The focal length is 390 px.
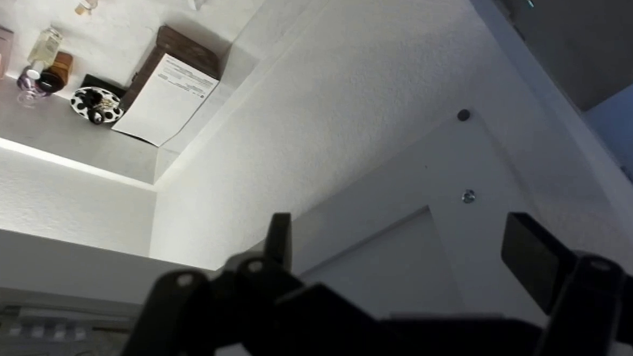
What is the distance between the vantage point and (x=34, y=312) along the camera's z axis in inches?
15.62

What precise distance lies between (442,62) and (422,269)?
22.2cm

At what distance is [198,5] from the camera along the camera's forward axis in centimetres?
72.6

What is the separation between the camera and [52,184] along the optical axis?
0.76 m

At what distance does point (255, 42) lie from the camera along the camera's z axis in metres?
0.72

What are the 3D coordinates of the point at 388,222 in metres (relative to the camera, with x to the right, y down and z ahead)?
(0.054, 0.033, 0.290)

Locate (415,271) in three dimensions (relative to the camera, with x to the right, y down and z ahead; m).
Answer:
(0.067, 0.064, 0.267)

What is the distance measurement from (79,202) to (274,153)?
0.46 meters

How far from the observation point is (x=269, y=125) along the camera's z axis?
61.0 centimetres

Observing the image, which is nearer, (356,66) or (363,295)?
(363,295)

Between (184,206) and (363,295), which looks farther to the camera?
(184,206)

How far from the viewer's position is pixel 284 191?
521mm

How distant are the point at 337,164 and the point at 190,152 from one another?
1.474 feet

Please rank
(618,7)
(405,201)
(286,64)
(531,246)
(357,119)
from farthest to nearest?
(618,7)
(286,64)
(357,119)
(405,201)
(531,246)

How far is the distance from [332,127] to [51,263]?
0.33 m

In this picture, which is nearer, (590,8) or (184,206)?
(184,206)

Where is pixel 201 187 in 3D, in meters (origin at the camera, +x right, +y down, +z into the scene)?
(-0.209, 0.017, 0.721)

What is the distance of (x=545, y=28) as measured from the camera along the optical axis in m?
1.93

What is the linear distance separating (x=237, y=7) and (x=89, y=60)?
319 millimetres

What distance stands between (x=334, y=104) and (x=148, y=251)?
21.27 inches

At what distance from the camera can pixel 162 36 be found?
72.6 cm

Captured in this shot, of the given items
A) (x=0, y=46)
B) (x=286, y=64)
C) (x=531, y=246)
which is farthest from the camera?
(x=0, y=46)

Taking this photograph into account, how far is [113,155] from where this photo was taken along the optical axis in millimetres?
862
